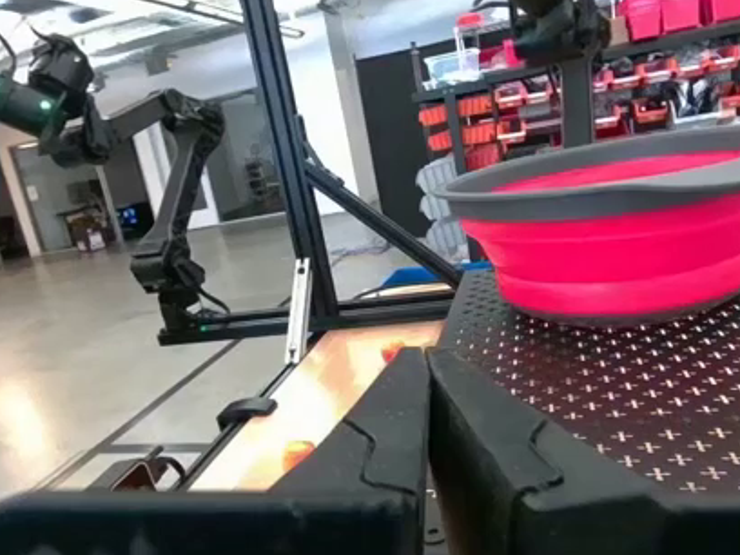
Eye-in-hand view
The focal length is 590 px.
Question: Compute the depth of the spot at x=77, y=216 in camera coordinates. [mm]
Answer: 5875 millimeters

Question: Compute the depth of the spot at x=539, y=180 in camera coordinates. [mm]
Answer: 478 millimeters

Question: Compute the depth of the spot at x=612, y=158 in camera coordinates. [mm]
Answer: 465 millimeters

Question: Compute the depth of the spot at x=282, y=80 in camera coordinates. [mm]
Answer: 891 millimeters

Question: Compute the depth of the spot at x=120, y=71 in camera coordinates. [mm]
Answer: 5725 millimeters

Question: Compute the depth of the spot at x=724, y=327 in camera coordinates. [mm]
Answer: 296 millimeters

